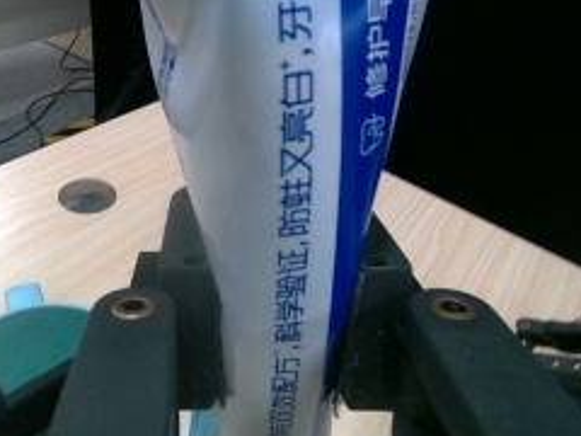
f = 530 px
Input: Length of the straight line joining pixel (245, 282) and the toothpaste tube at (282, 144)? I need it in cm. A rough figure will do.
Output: 2cm
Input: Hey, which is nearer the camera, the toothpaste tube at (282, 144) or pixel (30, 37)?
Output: the toothpaste tube at (282, 144)
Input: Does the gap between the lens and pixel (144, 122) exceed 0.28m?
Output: yes
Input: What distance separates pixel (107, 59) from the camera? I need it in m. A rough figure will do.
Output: 1.35m
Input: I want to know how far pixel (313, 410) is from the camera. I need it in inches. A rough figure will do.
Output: 3in
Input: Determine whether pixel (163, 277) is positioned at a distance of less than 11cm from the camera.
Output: yes
